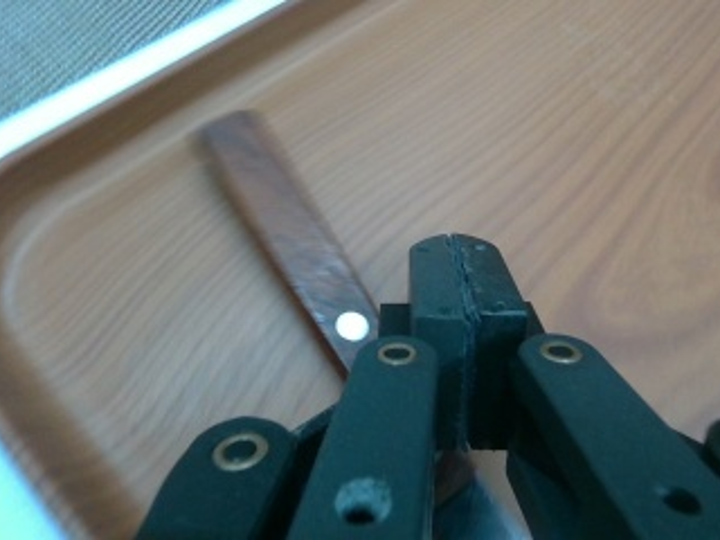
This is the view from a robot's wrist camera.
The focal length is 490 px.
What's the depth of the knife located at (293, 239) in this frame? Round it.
The distance between the lens and the knife located at (293, 239) is 12 cm.
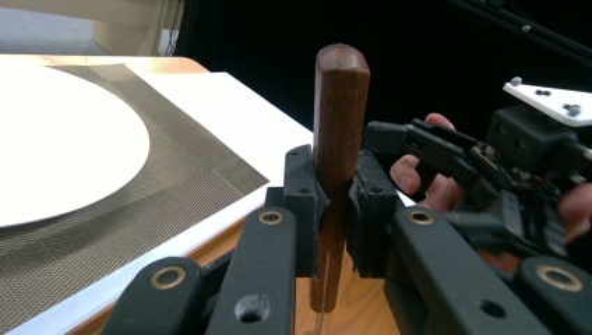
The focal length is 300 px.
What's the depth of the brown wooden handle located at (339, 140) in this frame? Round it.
The distance between the lens and the brown wooden handle located at (339, 140) is 8 cm.
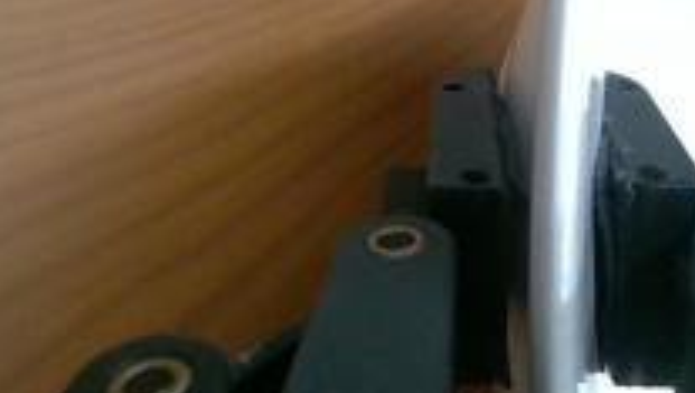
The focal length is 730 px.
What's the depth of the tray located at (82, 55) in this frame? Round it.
The distance between the lens and the tray located at (82, 55) is 12 cm.
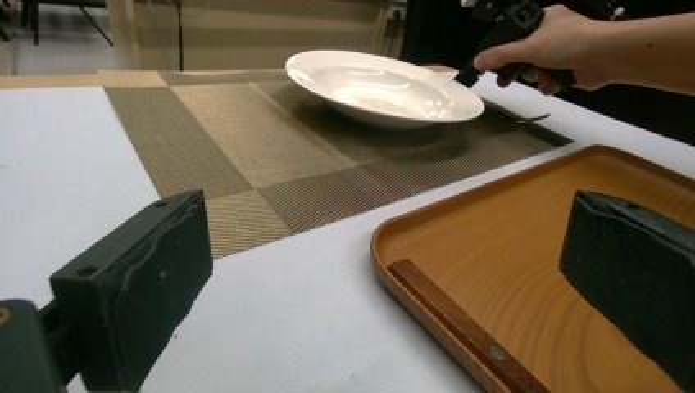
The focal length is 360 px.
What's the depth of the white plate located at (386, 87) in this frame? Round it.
The distance between the lens and the white plate located at (386, 87) is 45 cm.
